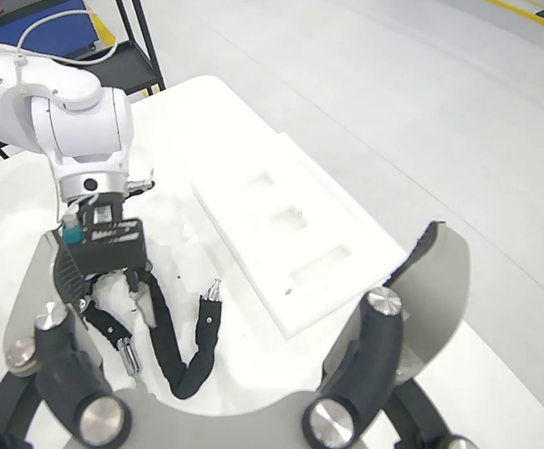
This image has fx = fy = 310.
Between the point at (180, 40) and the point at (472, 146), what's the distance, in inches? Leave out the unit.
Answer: 75.5
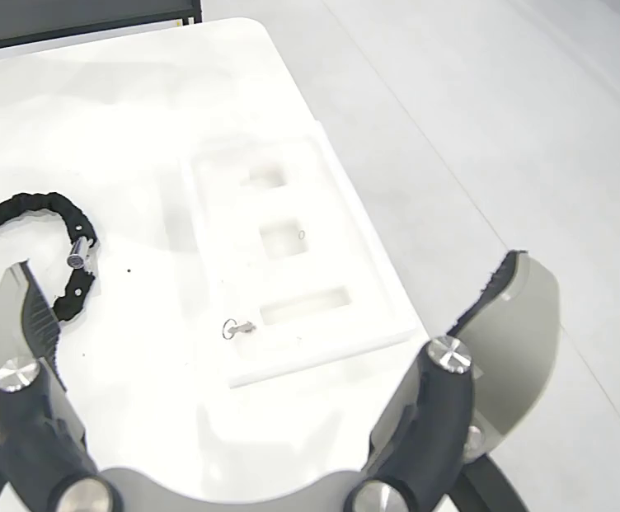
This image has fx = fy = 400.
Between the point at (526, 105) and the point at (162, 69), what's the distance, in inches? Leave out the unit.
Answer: 60.9
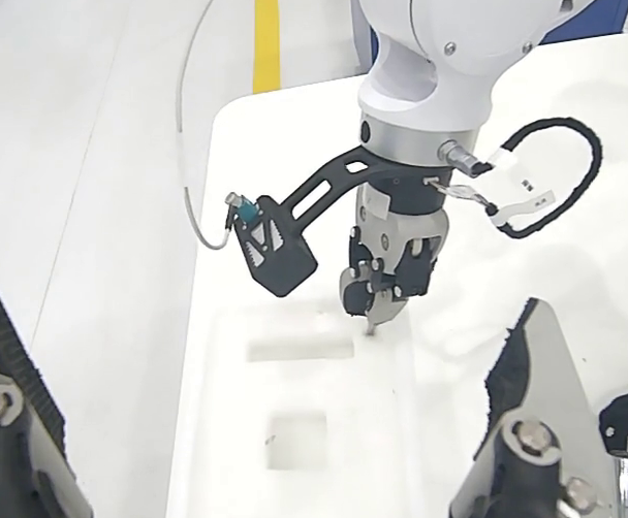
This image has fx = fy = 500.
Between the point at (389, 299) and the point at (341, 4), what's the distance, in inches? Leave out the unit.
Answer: 71.3
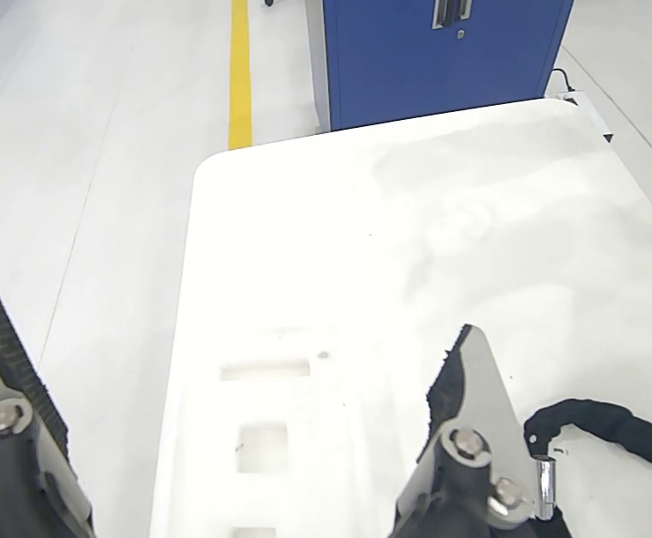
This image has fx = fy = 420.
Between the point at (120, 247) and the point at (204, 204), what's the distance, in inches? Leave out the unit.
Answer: 36.8
